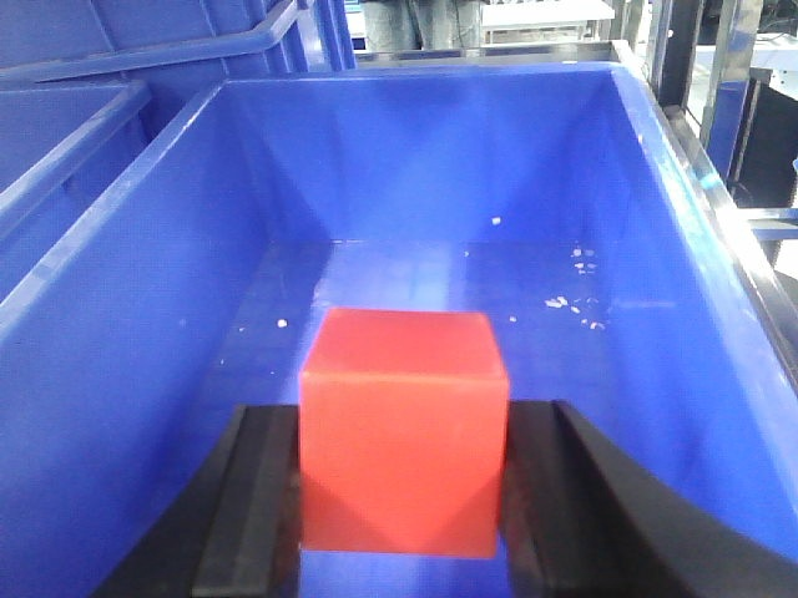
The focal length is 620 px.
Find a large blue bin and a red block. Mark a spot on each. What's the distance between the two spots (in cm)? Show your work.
Large blue bin: pixel (521, 196), depth ≈ 55.8 cm
Red block: pixel (403, 389), depth ≈ 10.2 cm
Offset in the image plane ≈ 14.4 cm
Depth offset = 55.8 − 10.2 = 45.6 cm
Total distance = √(offset in the image plane² + depth offset²) = √(14.4² + 45.6²) = 47.8 cm
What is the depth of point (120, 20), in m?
0.53
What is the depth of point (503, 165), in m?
0.54
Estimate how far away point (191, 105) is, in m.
0.49
